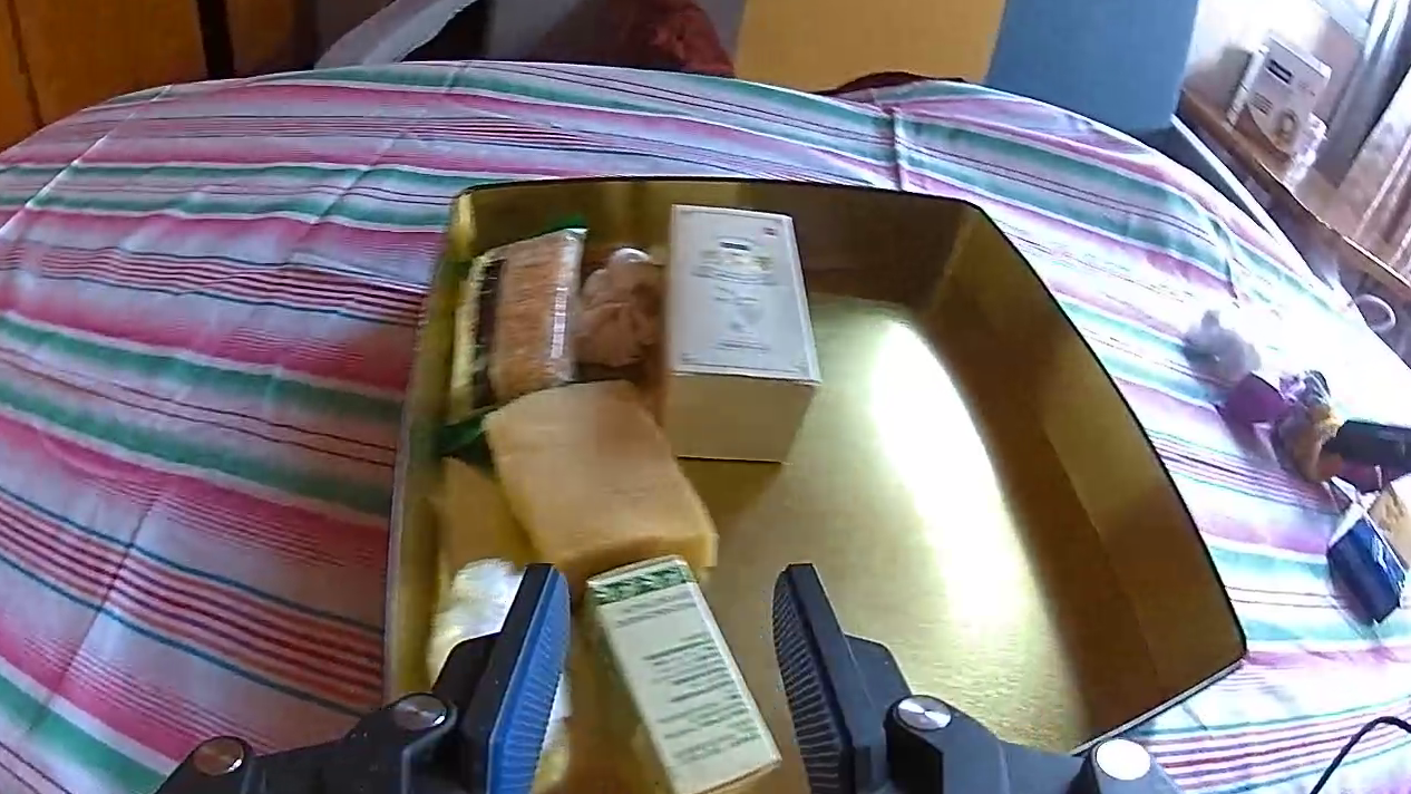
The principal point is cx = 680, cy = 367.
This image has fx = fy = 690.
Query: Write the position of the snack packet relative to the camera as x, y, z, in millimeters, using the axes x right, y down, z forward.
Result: [-55, -32, 267]
